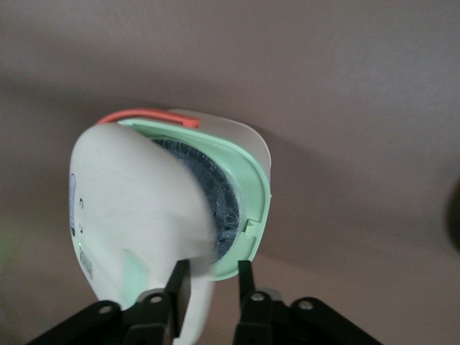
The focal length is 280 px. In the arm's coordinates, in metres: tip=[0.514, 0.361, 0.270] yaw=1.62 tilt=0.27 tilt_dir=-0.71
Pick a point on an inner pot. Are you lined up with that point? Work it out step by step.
Inner pot: at (216, 190)
Going straight down, the gripper lands at: (242, 200)
Offset right in the picture ~ -0.023 m
Offset up in the picture ~ 0.008 m
Picture right, in the arm's axes = (cos(yaw), sin(yaw)) = (cos(1.62), sin(1.62)) = (-0.049, 0.999)
Picture up, in the arm's axes = (-sin(yaw), cos(yaw)) = (-0.999, -0.049)
Move = offset right * picture right + offset up * picture up = -0.023 * (-0.049, 0.999) + 0.008 * (-0.999, -0.049) = (-0.007, -0.023) m
Target = tip + move = (0.514, 0.361) + (-0.007, -0.023) = (0.507, 0.338) m
Distance to move = sqrt((-0.007)**2 + (-0.023)**2) = 0.024 m
Lined up (within 0.02 m)? 0.024 >= 0.02, so no
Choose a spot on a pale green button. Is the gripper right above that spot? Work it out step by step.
Pale green button: at (133, 268)
Going straight down, the gripper lands at: (242, 200)
Offset right in the picture ~ -0.059 m
Offset up in the picture ~ -0.016 m
Picture right, in the arm's axes = (cos(yaw), sin(yaw)) = (cos(1.62), sin(1.62)) = (-0.049, 0.999)
Picture up, in the arm's axes = (-sin(yaw), cos(yaw)) = (-0.999, -0.049)
Move = offset right * picture right + offset up * picture up = -0.059 * (-0.049, 0.999) + (-0.016) * (-0.999, -0.049) = (0.019, -0.058) m
Target = tip + move = (0.514, 0.361) + (0.019, -0.058) = (0.533, 0.303) m
Distance to move = sqrt(0.019**2 + (-0.058)**2) = 0.061 m
Lined up (within 0.02 m)? 0.061 >= 0.02, so no
